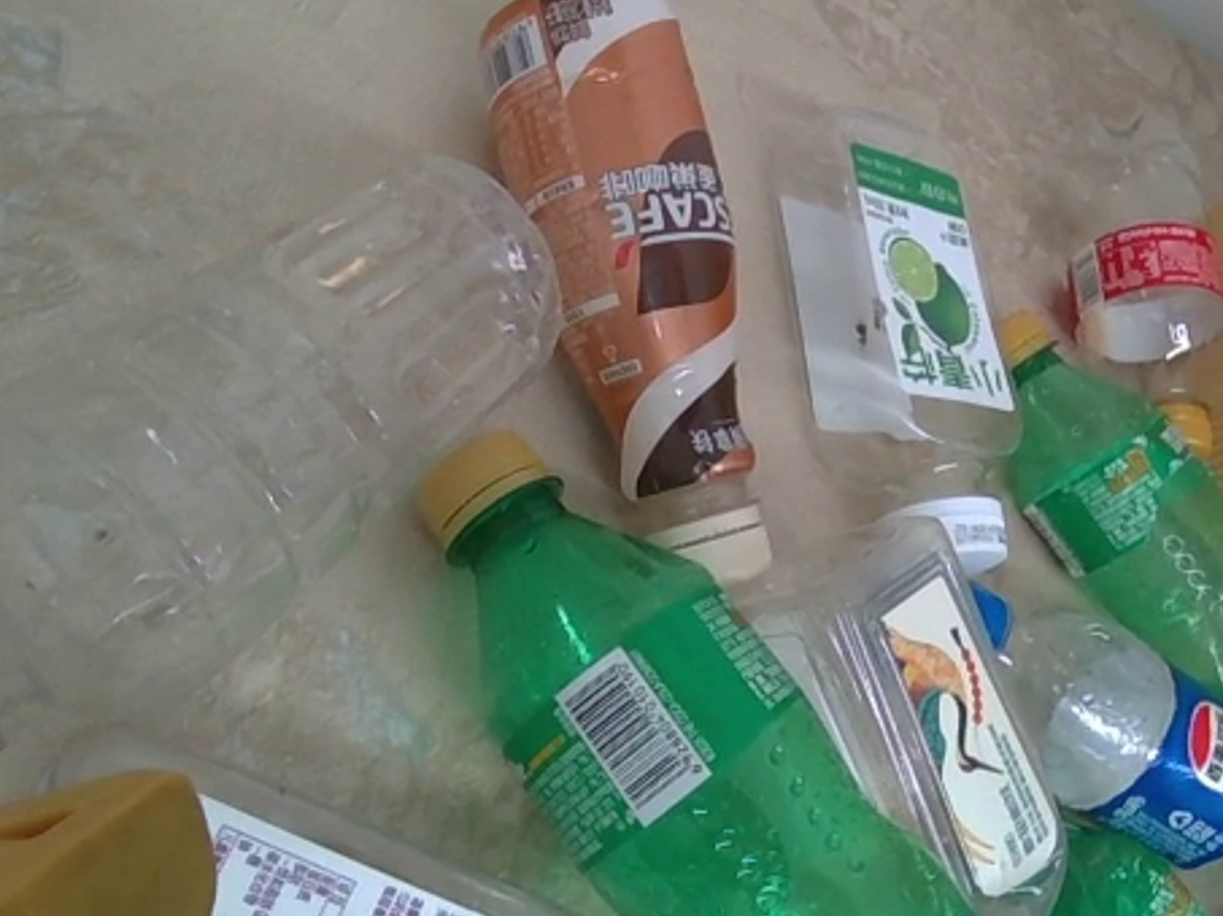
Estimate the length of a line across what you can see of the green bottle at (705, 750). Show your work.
Real size ≈ 5.6 cm
Endpoints: (568, 843), (796, 689)
Apparent size = sqrt((796 - 568)^2 + (843 - 689)^2) = 275 px
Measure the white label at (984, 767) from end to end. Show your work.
Real size ≈ 7.5 cm
Endpoints: (917, 592), (1028, 879)
Apparent size = sqrt((1028 - 917)^2 + (879 - 592)^2) = 308 px
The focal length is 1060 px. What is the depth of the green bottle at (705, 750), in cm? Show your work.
Depth = focal length * real size / apparent size = 1060 * 5.6 / 275 = 21.6 cm
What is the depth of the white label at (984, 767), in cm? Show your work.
Depth = focal length * real size / apparent size = 1060 * 7.5 / 308 = 25.8 cm
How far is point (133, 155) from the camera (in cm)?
25.2
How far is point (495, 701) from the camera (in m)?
0.223
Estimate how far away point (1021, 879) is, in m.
0.254
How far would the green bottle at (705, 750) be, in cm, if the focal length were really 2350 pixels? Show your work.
Depth = focal length * real size / apparent size = 2350 * 5.6 / 275 = 47.9 cm
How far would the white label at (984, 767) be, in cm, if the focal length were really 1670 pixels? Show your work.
Depth = focal length * real size / apparent size = 1670 * 7.5 / 308 = 40.7 cm
